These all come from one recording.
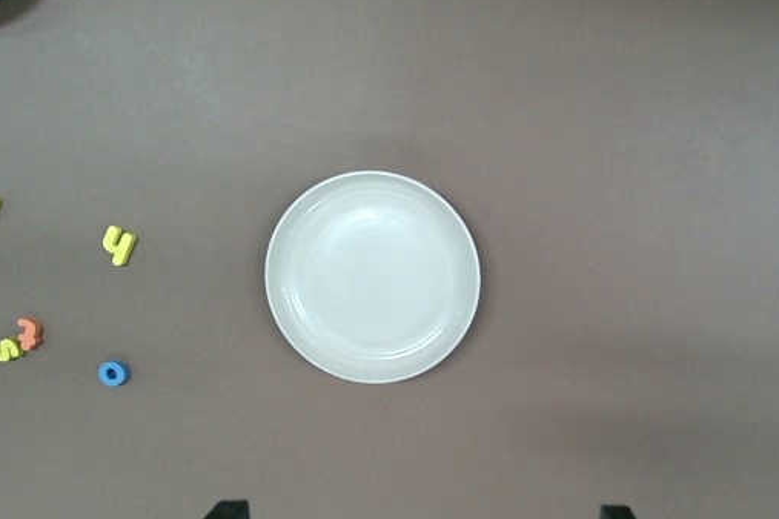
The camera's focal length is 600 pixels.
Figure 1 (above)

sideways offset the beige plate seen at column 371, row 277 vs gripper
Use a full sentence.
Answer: Relative to the jaws, the side-to-side position of the beige plate seen at column 371, row 277 is 3.1 in left.
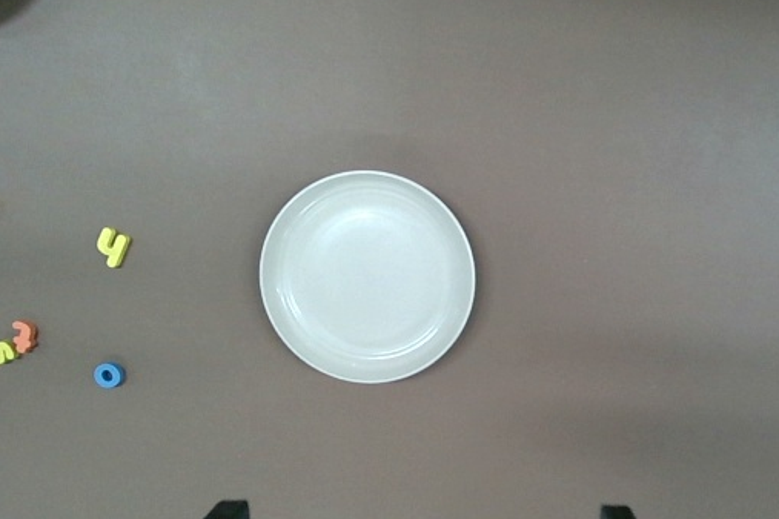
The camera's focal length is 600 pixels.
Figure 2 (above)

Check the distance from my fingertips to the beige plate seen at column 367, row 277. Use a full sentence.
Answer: The distance from the fingertips to the beige plate seen at column 367, row 277 is 16.6 in.
